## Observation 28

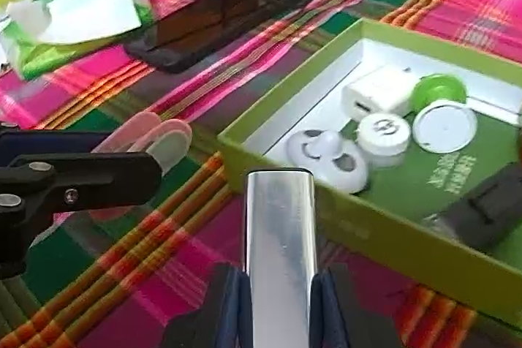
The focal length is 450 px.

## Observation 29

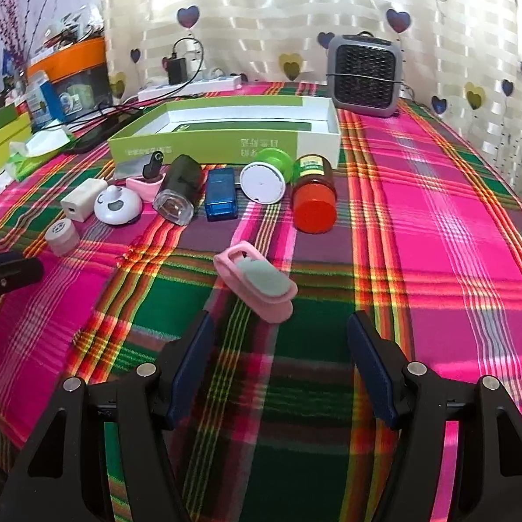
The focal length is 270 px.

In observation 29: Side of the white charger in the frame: left.
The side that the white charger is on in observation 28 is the right.
